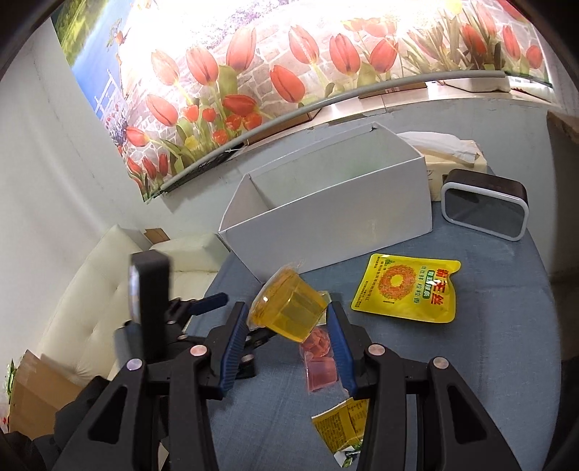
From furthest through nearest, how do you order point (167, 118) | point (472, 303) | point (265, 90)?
point (167, 118) → point (265, 90) → point (472, 303)

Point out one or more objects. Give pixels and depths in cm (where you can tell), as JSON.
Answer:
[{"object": "red jelly pack", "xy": [318, 362], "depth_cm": 22.2}, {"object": "tissue box", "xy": [448, 159], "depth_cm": 24.0}, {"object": "cream sofa", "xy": [90, 308]}, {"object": "white box", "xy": [325, 217], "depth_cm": 26.9}, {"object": "yellow sachet", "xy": [343, 424], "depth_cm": 15.4}, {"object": "tilted amber jelly cup", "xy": [289, 311], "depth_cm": 11.8}]

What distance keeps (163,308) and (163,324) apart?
0.044 ft

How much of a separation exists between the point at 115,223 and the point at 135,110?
88.5cm

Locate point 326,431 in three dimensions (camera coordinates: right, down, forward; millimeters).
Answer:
(39, 173, 159)

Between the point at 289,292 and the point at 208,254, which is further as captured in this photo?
the point at 208,254

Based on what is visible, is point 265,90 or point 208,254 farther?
point 208,254

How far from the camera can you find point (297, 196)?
47.4cm

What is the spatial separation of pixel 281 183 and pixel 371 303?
312mm

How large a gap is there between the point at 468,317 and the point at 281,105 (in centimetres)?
52.5

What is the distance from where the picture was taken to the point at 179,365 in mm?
67

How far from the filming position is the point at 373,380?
64mm

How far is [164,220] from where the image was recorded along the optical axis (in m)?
1.02

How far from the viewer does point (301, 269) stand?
335mm

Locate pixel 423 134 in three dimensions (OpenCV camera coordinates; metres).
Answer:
(0.205, -0.173, 0.251)

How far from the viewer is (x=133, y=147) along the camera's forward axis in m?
0.60

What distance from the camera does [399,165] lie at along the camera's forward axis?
21.4cm

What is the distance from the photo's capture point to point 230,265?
45.1 cm
